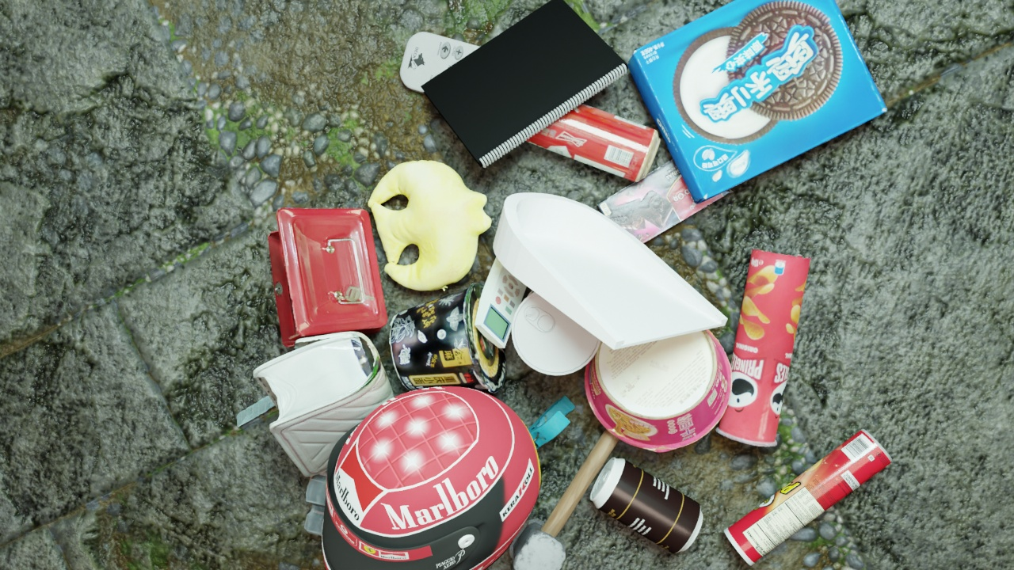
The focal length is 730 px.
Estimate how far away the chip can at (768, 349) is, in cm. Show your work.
Edge pixels: (779, 253), (744, 443)
Physical size across the line of sight: about 23.6 cm
Apparent size = sqrt((779 - 744)^2 + (443 - 253)^2) = 193 px
Distance = focal length * physical size / apparent size = 730 * 23.6 / 193 = 89.3 cm
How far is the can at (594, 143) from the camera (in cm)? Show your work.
Edge pixels: (540, 131), (649, 171)
Physical size across the line of sight: about 14.2 cm
Apparent size = sqrt((649 - 540)^2 + (171 - 131)^2) = 116 px
Distance = focal length * physical size / apparent size = 730 * 14.2 / 116 = 89.4 cm
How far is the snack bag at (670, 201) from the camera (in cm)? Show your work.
Edge pixels: (599, 207), (727, 192)
Physical size across the line of sight: about 16.2 cm
Apparent size = sqrt((727 - 599)^2 + (207 - 192)^2) = 129 px
Distance = focal length * physical size / apparent size = 730 * 16.2 / 129 = 91.7 cm
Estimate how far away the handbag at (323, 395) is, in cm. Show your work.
Edge pixels: (269, 430), (379, 354)
Physical size across the line of sight: about 16.0 cm
Apparent size = sqrt((379 - 269)^2 + (430 - 354)^2) = 134 px
Distance = focal length * physical size / apparent size = 730 * 16.0 / 134 = 87.2 cm
